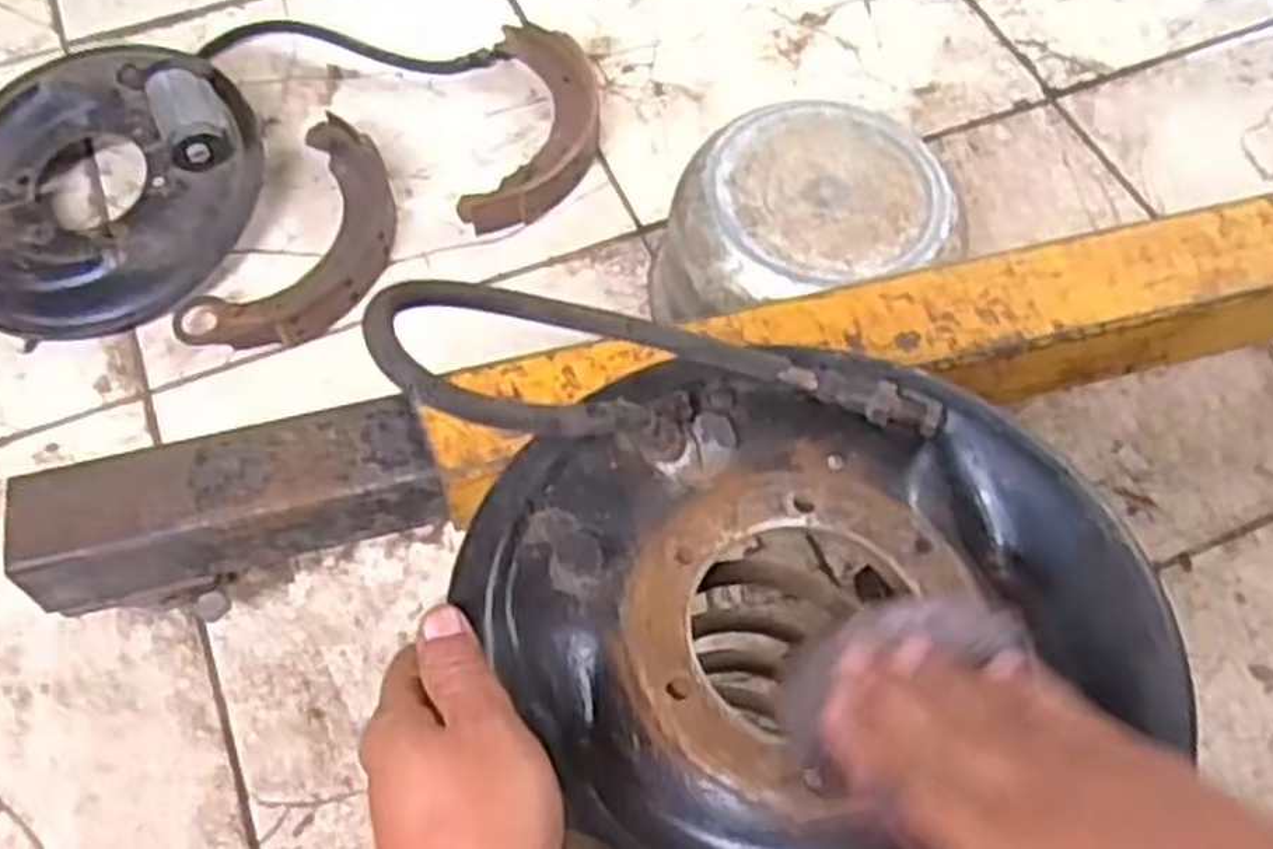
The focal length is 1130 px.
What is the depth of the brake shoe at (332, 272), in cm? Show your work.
Edge pixels: (352, 125), (191, 345)
Real size across the line of sight ≈ 21.9 cm
Size in the image = √((352 - 191)² + (345 - 125)²) = 273 px
Distance from the camera = focal length · real size / size in the image = 1130 · 21.9 / 273 = 90.6 cm
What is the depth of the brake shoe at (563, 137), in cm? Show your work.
Edge pixels: (537, 26), (482, 234)
Real size across the line of sight ≈ 18.4 cm
Size in the image = √((537 - 482)² + (234 - 26)²) = 215 px
Distance from the camera = focal length · real size / size in the image = 1130 · 18.4 / 215 = 96.7 cm
